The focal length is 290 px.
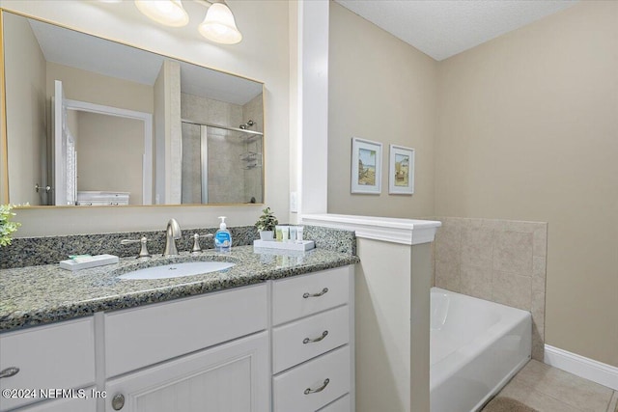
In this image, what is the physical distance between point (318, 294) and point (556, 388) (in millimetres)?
1928

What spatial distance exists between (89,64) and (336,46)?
5.15 feet

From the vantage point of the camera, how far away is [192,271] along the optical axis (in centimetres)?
130

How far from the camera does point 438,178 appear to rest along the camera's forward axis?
9.52ft

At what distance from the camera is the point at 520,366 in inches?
83.5

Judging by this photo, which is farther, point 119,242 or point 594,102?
point 594,102

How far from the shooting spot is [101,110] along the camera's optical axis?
1.29m

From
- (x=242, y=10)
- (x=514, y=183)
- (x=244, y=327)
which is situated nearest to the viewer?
(x=244, y=327)

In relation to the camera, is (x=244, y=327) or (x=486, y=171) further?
(x=486, y=171)

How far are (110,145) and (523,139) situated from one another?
2.81 m

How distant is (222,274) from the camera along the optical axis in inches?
40.6

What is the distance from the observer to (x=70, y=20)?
1224 mm

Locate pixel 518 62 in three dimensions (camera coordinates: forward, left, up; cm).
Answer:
(232, -169, 116)

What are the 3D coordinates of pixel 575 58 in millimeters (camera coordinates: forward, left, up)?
(2037, -1895, 1049)

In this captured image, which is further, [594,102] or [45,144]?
[594,102]

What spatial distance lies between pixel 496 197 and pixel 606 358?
1.28m

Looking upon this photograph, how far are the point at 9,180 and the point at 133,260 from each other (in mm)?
531

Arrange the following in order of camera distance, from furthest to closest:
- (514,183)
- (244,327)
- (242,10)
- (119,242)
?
(514,183) > (242,10) > (119,242) > (244,327)

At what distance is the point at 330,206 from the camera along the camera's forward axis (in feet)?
7.01

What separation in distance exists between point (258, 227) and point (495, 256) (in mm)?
2078

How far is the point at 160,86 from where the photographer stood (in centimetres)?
143

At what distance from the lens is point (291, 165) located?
1.87 m

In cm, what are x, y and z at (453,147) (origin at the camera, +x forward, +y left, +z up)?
(277, -140, 57)
